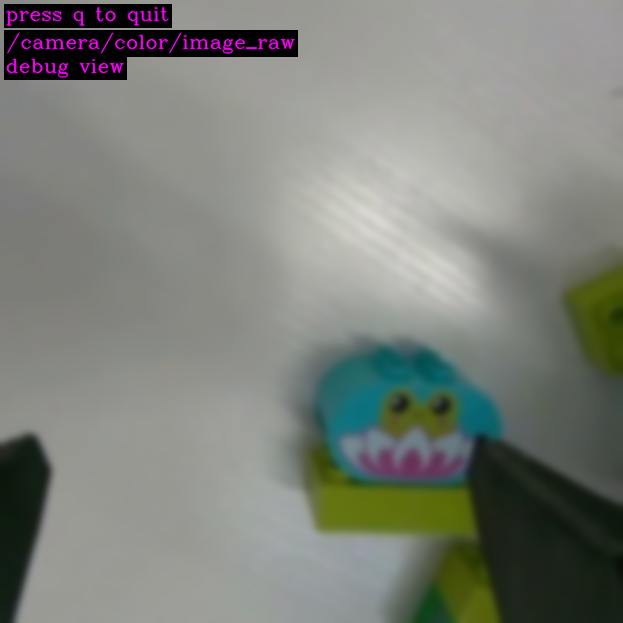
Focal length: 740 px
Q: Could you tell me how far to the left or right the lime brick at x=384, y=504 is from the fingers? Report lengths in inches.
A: right by 1.6 inches
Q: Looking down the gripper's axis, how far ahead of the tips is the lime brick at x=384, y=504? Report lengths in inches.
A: 2.0 inches
